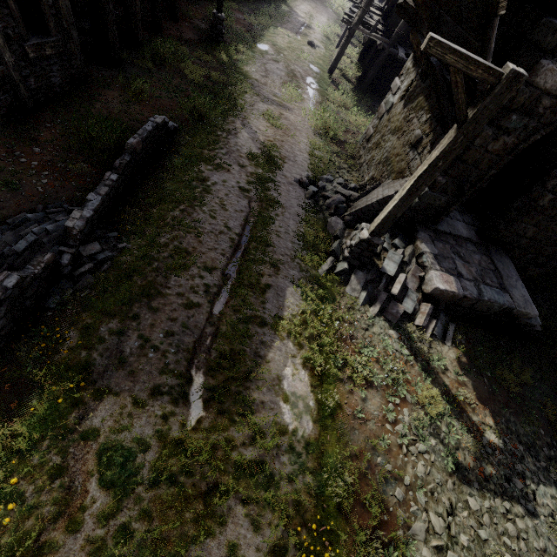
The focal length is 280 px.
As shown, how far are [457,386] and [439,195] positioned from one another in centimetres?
480

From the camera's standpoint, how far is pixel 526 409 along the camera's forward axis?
21.9ft

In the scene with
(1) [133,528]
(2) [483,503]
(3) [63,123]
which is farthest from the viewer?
(3) [63,123]

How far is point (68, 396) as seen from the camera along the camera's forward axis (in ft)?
12.5

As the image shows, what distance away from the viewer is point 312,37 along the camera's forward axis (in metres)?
21.2

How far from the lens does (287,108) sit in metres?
12.7

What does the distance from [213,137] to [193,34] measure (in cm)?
994

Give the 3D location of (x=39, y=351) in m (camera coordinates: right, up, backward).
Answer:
(-3.51, -1.07, -4.09)

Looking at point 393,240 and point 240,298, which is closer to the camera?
point 240,298

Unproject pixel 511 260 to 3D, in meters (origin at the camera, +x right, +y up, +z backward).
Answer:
(7.86, 0.60, -9.41)

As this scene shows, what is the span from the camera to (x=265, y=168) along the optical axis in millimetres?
9070

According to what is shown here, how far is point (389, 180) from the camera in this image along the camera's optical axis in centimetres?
914

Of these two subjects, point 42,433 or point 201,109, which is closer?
point 42,433

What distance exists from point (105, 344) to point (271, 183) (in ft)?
21.0

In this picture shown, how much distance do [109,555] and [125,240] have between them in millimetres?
4851

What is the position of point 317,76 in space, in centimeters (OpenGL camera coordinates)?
(236, 1234, -1698)

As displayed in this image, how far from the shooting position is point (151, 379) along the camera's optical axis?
168 inches

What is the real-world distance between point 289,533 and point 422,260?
6642mm

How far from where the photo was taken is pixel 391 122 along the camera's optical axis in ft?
32.7

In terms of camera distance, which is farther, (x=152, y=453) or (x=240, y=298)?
(x=240, y=298)

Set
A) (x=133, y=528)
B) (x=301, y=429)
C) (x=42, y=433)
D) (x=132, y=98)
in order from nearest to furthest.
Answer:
(x=133, y=528)
(x=42, y=433)
(x=301, y=429)
(x=132, y=98)

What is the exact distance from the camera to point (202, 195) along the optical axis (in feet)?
23.6

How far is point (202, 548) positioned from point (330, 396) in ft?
9.07
